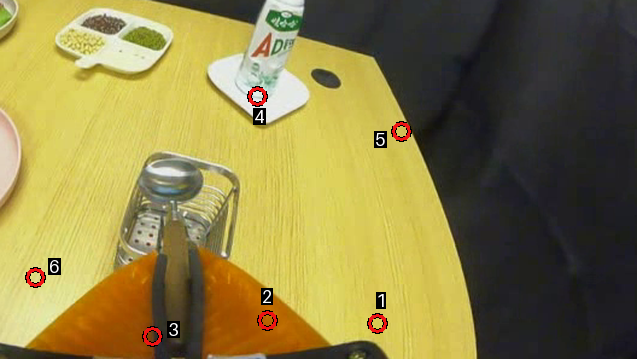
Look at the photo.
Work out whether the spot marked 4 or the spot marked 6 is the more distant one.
The spot marked 4.
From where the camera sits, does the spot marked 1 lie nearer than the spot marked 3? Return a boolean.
False
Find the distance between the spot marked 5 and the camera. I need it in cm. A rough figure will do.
Around 66 centimetres.
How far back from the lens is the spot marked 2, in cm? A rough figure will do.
Around 11 centimetres.
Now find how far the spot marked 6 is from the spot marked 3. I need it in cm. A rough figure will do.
Around 26 centimetres.
